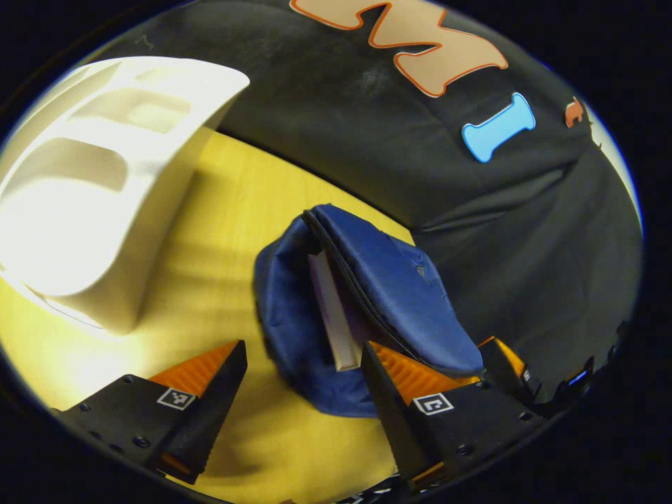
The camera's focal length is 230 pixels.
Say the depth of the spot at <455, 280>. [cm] 40.1 cm
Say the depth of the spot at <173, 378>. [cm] 6.7 cm
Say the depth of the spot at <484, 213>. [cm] 29.8 cm
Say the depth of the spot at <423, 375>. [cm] 9.2 cm
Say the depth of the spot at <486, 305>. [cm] 42.4 cm
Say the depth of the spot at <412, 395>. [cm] 7.5 cm
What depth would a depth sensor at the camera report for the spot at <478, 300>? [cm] 42.0 cm
